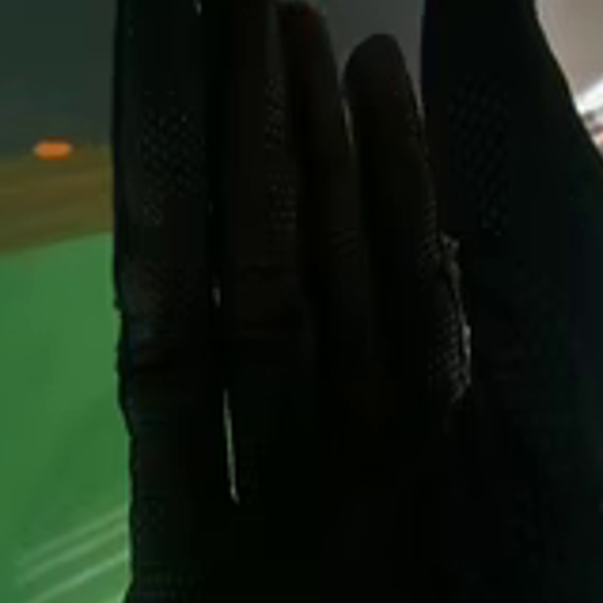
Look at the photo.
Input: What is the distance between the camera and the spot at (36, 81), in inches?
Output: About 8.2 inches from the camera.
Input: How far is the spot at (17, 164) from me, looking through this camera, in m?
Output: Close to 0.256 meters.
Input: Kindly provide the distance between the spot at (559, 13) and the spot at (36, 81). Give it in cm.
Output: The distance is about 34.1 centimeters.
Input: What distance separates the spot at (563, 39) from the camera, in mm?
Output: About 343 millimeters from the camera.
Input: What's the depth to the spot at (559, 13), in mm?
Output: 304 millimeters.
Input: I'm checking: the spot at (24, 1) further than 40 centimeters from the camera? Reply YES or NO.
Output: NO
